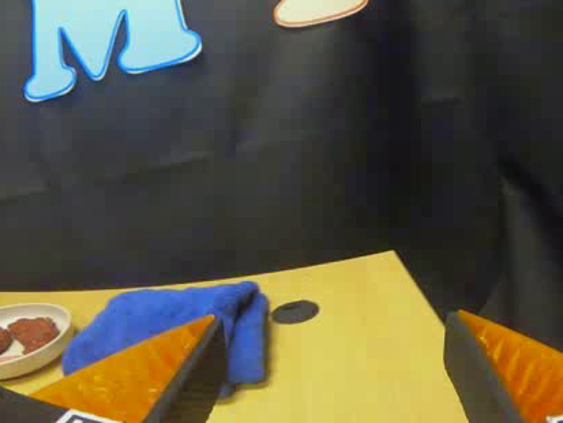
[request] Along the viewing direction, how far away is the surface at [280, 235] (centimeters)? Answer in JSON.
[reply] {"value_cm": 72.5}
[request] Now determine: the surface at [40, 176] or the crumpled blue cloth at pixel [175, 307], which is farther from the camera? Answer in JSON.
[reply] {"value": "surface at [40, 176]"}
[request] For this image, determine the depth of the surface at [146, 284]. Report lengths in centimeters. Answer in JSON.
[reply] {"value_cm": 74.2}
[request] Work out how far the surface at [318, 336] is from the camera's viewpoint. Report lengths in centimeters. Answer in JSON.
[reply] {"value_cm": 41.4}
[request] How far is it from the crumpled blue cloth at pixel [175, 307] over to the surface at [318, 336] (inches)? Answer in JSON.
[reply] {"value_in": 5.4}
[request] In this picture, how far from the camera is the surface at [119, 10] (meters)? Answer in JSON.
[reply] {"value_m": 0.645}
